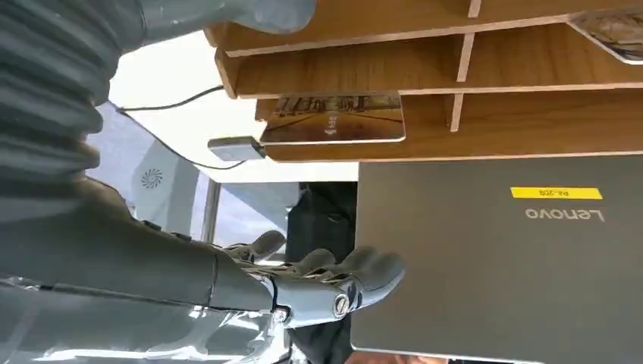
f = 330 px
closer to viewer the surface at [554, 219] vs the printed card at pixel [334, 117] = the printed card at pixel [334, 117]
farther one between the surface at [614, 299] and the surface at [169, 212] = the surface at [169, 212]
distance camera to the surface at [347, 88] = 0.143 meters
est. distance the printed card at pixel [334, 117] to the surface at [362, 224] = 0.182 meters
estimated depth of the surface at [186, 89] = 0.364 meters
the surface at [362, 224] depth estimate = 0.299 meters
the surface at [521, 235] observed depth = 0.273 meters
